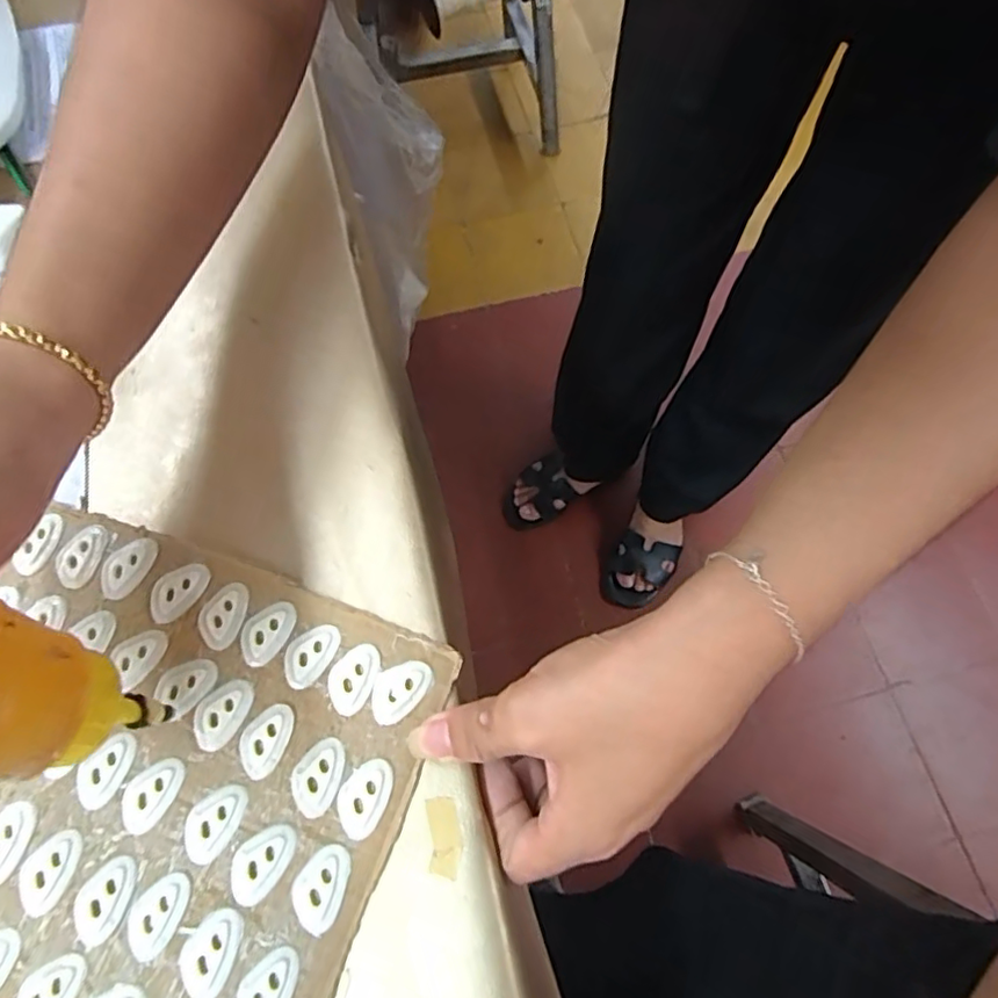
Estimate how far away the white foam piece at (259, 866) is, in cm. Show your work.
Edge pixels: (290, 827), (235, 901)
Physical span ≈ 3.2 cm
Span in pixels = sqrt((290 - 235)^2 + (901 - 827)^2) = 92 px
Focal length ≈ 660 px
Depth = focal length * physical span / span in pixels = 660 * 3.2 / 92 = 23.0 cm
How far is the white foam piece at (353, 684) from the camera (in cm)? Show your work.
Edge pixels: (368, 644), (341, 716)
Physical span ≈ 2.9 cm
Span in pixels = sqrt((368 - 341)^2 + (716 - 644)^2) = 77 px
Depth = focal length * physical span / span in pixels = 660 * 2.9 / 77 = 24.9 cm
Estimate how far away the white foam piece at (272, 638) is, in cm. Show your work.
Edge pixels: (293, 605), (243, 659)
Physical span ≈ 2.9 cm
Span in pixels = sqrt((293 - 243)^2 + (659 - 605)^2) = 74 px
Depth = focal length * physical span / span in pixels = 660 * 2.9 / 74 = 25.9 cm
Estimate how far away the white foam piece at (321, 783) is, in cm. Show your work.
Edge pixels: (334, 737), (301, 813)
Physical span ≈ 3.0 cm
Span in pixels = sqrt((334 - 301)^2 + (813 - 737)^2) = 83 px
Depth = focal length * physical span / span in pixels = 660 * 3.0 / 83 = 23.9 cm
